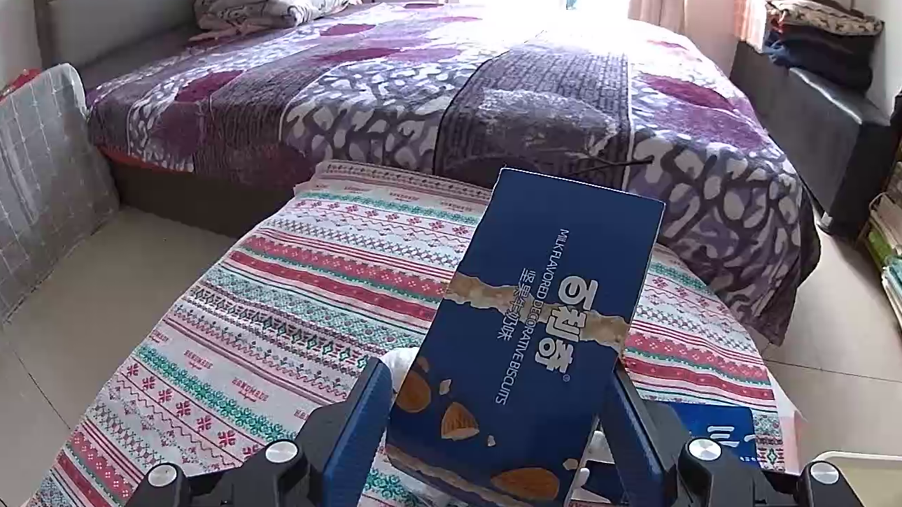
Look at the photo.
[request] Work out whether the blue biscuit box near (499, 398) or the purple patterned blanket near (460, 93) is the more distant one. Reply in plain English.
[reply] Out of the blue biscuit box near (499, 398) and the purple patterned blanket, the one further from the camera is the purple patterned blanket.
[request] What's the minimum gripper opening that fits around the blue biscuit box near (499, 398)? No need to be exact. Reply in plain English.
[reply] From the image, the width of the blue biscuit box near (499, 398) is estimated at 5 centimeters.
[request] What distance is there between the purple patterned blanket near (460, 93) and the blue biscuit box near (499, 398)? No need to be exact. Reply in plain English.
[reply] From the purple patterned blanket near (460, 93) to the blue biscuit box near (499, 398) it is 57 centimeters.
